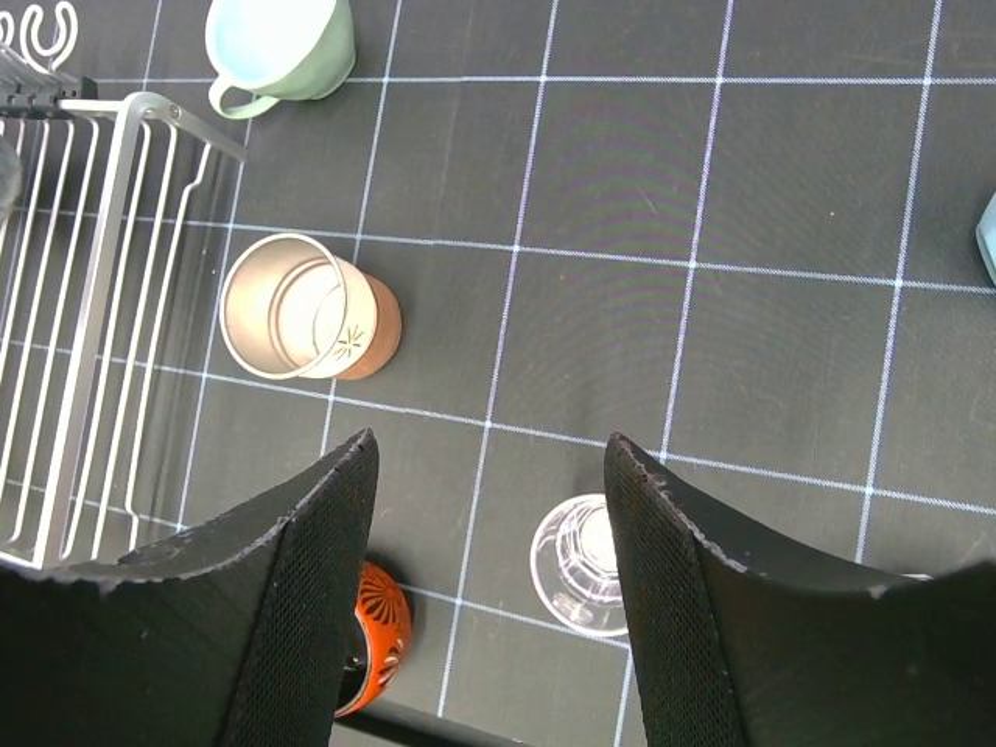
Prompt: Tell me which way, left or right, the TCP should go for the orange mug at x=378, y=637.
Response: Left.

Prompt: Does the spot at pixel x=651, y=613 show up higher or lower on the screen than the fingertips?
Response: Lower.

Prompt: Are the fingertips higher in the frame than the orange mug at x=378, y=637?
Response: Yes.

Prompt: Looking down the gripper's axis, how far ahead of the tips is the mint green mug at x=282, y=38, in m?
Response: Approximately 0.347 m.

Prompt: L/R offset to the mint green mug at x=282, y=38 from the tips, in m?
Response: Left 0.144 m.

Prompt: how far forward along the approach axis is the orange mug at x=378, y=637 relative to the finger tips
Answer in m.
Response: Approximately 0.018 m.

